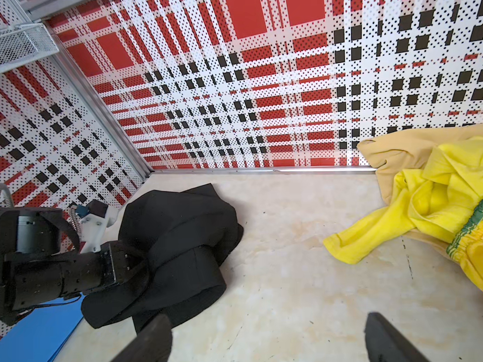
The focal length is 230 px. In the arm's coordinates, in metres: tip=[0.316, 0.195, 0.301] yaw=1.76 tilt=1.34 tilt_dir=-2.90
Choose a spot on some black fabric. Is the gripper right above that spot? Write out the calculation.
Black fabric: at (187, 231)
Spot straight below the gripper: below the image
Gap right in the image ≈ -0.192 m
Gap up in the image ≈ 0.243 m
Image right, in the arm's axes = (cos(yaw), sin(yaw)) = (cos(1.76), sin(1.76)) = (-0.188, 0.982)
Image up, in the arm's axes = (-sin(yaw), cos(yaw)) = (-0.982, -0.188)
Move = gap right × image right + gap up × image up = -0.192 × (-0.188, 0.982) + 0.243 × (-0.982, -0.188) = (-0.203, -0.234) m
Target = tip + move = (0.316, 0.195) + (-0.203, -0.234) = (0.113, -0.039) m
Length of the move = √((-0.203)² + (-0.234)²) = 0.310 m
Lined up (within 0.02 m)? 0.310 ≥ 0.02, so no
